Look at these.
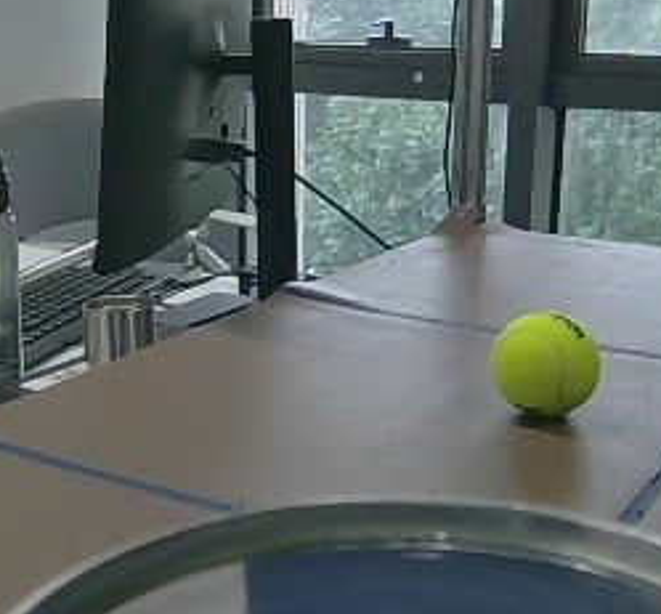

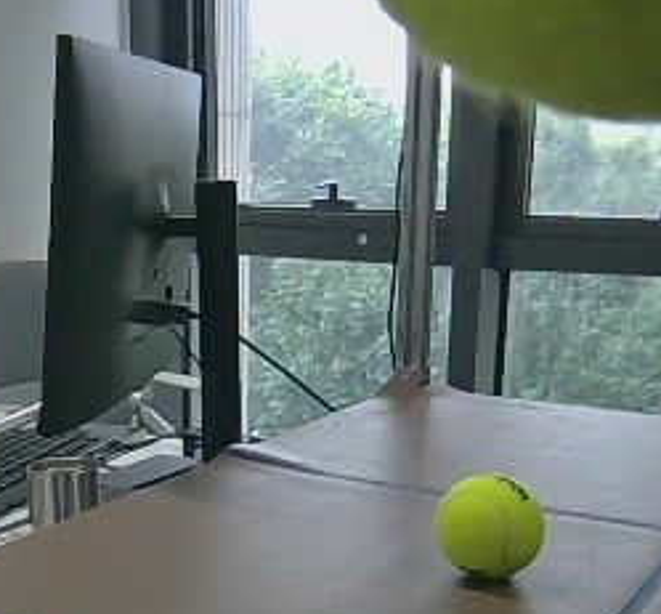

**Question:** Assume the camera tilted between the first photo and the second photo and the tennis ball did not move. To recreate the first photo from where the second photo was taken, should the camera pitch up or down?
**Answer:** Down

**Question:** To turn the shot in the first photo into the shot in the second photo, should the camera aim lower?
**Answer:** No

